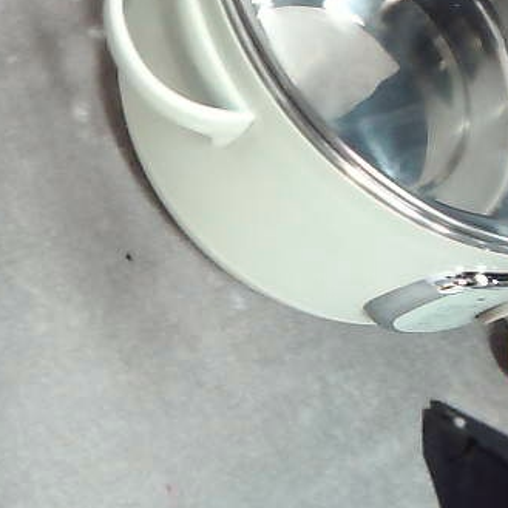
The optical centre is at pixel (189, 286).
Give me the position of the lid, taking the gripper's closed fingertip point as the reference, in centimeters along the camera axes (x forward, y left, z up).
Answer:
(25.2, -16.3, 12.9)
